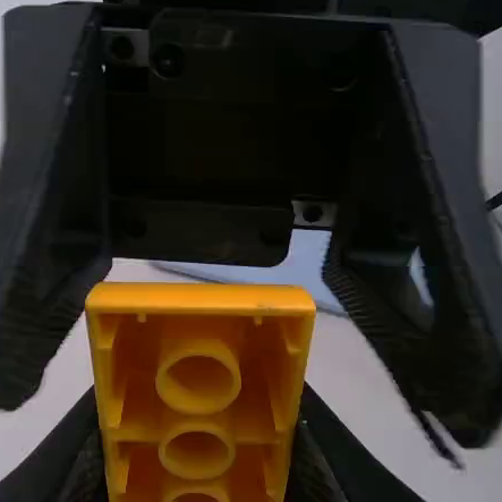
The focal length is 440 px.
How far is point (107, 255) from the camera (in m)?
0.109
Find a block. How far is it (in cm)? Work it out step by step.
Position in the image: (202, 299)
Edge pixels: (95, 392), (301, 392)
Size in pixels = 301 - 95 = 206 px
Physical size ≈ 3.3 cm
Distance from the camera = focal length * physical size / size in pixels = 440 * 3.3 / 206 = 7.0 cm
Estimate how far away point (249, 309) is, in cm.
6.7
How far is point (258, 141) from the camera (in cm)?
11.0
